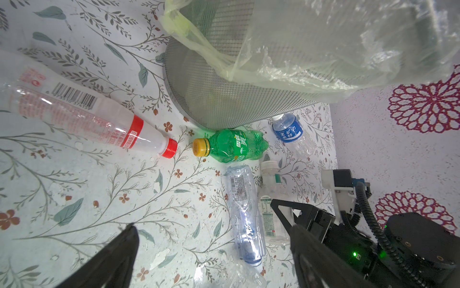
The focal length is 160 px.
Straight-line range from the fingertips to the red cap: 179 mm.
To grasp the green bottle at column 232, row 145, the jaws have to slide right.
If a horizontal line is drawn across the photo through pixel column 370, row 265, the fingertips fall above it.
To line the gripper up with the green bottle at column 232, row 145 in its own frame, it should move 24 mm right and 46 mm down.
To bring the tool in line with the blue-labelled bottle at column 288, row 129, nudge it right.
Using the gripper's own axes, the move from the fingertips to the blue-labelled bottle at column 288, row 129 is 180 mm right, 71 mm down and 322 mm forward.
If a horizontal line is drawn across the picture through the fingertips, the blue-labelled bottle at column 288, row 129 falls above it.
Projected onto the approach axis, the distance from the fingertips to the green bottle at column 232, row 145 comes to 192 mm.
